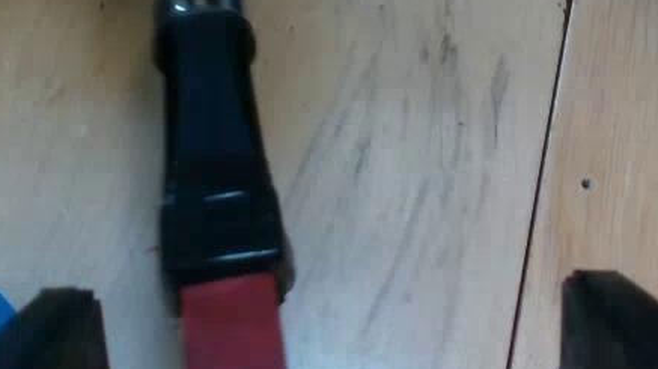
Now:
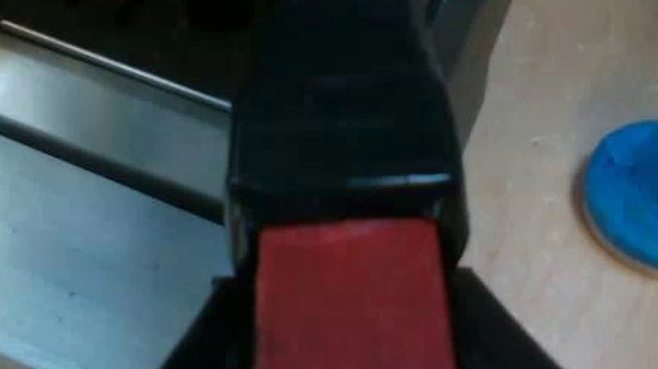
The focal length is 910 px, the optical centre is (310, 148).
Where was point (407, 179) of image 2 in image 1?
moved
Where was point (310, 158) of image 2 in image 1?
moved
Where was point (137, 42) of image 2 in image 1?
out of view
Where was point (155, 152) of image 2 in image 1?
out of view
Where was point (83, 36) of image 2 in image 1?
out of view
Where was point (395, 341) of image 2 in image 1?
moved
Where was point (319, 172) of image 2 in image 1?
moved
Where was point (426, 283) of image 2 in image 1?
on the gripper
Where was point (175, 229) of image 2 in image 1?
out of view
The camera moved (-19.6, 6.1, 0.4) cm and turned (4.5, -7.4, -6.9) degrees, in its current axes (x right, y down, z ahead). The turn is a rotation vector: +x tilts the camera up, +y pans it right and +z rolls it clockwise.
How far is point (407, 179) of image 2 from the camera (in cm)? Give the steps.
Match in image 1: it moved, so can't triangulate
Depth ≈ 9.9 cm
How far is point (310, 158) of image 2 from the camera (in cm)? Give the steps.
Match in image 1: it moved, so can't triangulate
Depth ≈ 10.0 cm
